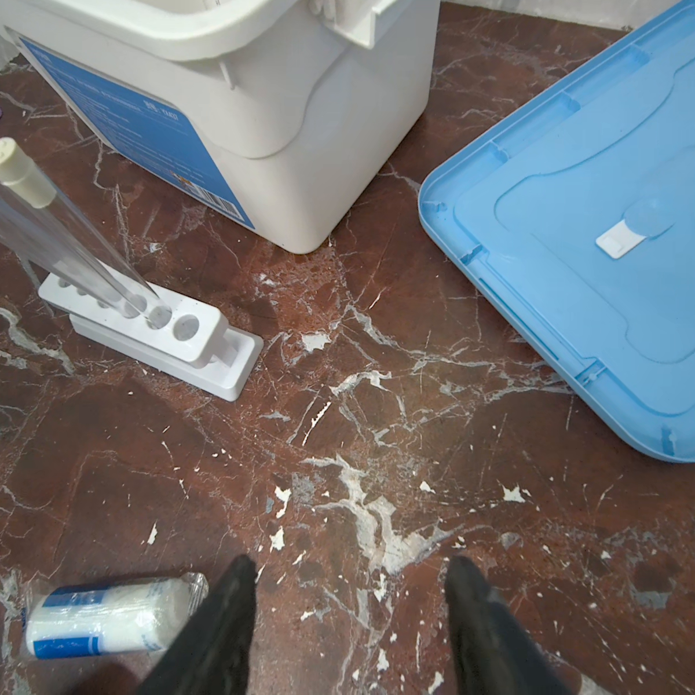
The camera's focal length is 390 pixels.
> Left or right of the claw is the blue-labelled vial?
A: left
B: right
A
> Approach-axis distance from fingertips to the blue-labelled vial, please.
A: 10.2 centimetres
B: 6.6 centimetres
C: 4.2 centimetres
B
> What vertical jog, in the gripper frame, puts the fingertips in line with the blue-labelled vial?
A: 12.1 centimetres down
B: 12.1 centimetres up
A
